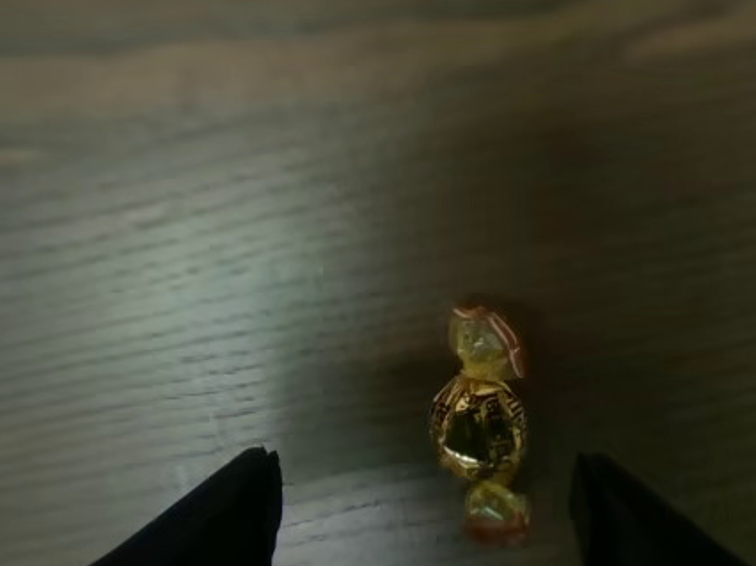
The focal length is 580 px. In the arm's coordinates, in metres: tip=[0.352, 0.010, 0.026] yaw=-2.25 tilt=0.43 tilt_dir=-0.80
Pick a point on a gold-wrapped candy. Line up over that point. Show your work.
Gold-wrapped candy: pixel (478, 421)
Going straight down, the gripper lands at: (427, 400)
Offset right in the image: about 0.011 m
Offset up in the image: about -0.003 m
Image right, in the arm's axes = (cos(yaw), sin(yaw)) = (cos(-2.25), sin(-2.25)) = (-0.628, -0.778)
Image up, in the arm's axes = (-sin(yaw), cos(yaw)) = (0.778, -0.628)
Move = offset right * image right + offset up * image up = 0.011 * (-0.628, -0.778) + (-0.003) * (0.778, -0.628) = (-0.009, -0.007) m
Goal = tip + move = (0.352, 0.010) + (-0.009, -0.007) = (0.343, 0.003) m
Distance to move = sqrt((-0.009)^2 + (-0.007)^2) = 0.011 m
Lined up before moving (within 0.02 m)? 0.011 < 0.02, so yes
